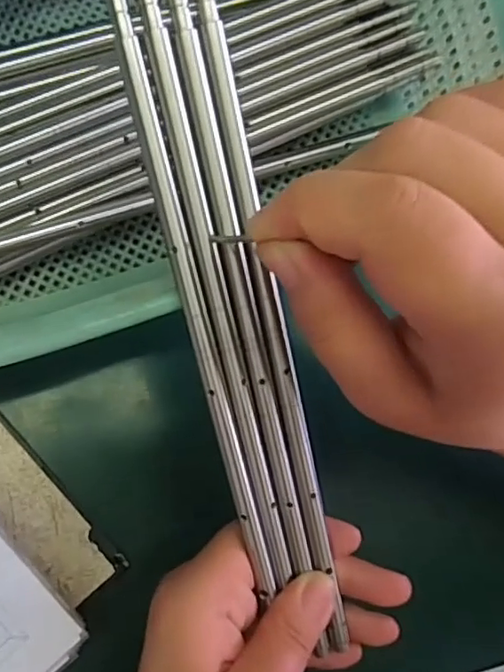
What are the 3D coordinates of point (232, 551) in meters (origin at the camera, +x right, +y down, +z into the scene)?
(-0.009, 0.079, 0.207)

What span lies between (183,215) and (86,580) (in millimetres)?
158

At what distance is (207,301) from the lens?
0.623 ft

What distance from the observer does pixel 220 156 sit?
18.4 centimetres

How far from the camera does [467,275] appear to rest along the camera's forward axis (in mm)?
132

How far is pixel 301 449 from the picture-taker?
0.694 feet

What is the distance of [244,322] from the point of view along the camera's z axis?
0.20m

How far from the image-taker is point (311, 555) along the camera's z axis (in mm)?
220

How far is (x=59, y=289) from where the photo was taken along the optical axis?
252 mm

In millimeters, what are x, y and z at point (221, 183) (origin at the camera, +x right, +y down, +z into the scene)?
(-12, -46, 185)

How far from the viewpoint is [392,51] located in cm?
27.6

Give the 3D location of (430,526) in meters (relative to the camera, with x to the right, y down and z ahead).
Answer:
(0.084, 0.096, 0.299)

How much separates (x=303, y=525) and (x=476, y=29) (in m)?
0.21

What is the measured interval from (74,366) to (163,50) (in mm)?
149

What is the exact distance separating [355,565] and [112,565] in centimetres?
9.9

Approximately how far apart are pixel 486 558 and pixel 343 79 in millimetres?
225

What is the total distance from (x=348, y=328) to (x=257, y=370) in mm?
50

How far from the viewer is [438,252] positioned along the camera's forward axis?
13.2 cm
